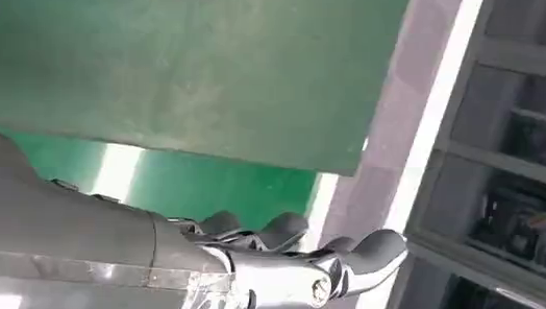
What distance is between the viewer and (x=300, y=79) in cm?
50.8

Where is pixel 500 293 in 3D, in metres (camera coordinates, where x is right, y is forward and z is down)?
(1.190, 2.331, 0.727)

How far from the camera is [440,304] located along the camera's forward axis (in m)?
2.680

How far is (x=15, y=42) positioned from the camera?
0.921ft

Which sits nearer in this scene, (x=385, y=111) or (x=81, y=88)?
(x=81, y=88)

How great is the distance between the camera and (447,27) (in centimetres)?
240.5

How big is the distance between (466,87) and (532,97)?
0.358m

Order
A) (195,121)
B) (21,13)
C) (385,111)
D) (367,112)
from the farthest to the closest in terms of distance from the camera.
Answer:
(385,111), (367,112), (195,121), (21,13)

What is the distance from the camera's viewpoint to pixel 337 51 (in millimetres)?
546

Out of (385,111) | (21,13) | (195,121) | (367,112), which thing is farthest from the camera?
(385,111)

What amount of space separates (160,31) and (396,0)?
0.389 m

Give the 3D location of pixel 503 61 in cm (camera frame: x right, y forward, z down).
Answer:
(128.7, 244.0, -52.0)

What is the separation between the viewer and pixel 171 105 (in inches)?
15.19

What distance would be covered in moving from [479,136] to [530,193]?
16.31 inches

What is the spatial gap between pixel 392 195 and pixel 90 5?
2.377 meters

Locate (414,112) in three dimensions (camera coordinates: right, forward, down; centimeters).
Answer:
(76.9, 242.0, -23.0)

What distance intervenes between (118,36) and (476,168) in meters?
2.622

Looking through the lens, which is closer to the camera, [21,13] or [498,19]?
[21,13]

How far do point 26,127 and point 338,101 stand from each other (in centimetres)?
37.9

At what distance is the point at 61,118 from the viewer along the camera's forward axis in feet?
1.042

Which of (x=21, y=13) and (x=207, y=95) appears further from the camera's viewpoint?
(x=207, y=95)

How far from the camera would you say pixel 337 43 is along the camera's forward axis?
1.771 feet

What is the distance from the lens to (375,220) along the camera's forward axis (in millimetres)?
2463
